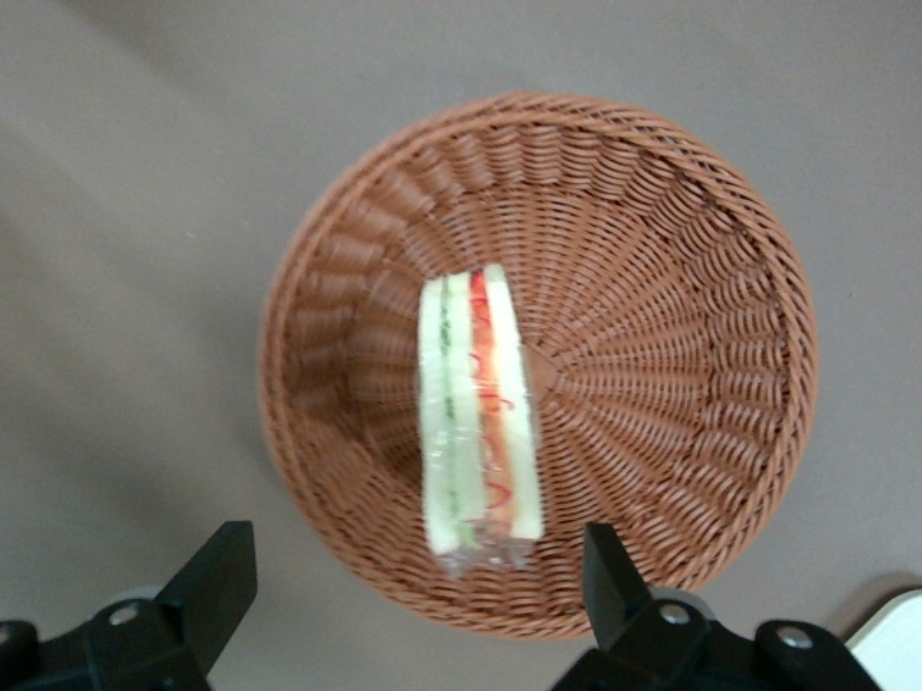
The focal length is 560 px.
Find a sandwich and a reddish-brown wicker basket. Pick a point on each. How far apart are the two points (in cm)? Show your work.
Sandwich: pixel (480, 419), depth ≈ 25.5 cm
Reddish-brown wicker basket: pixel (679, 290), depth ≈ 32.4 cm
Offset across the image ≈ 13.5 cm
Depth offset = 32.4 − 25.5 = 6.9 cm
Distance = √(offset across the image² + depth offset²) = √(13.5² + 6.9²) = 15.2 cm
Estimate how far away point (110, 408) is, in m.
0.357
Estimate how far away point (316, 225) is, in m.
0.283
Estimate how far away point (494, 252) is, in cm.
32.5
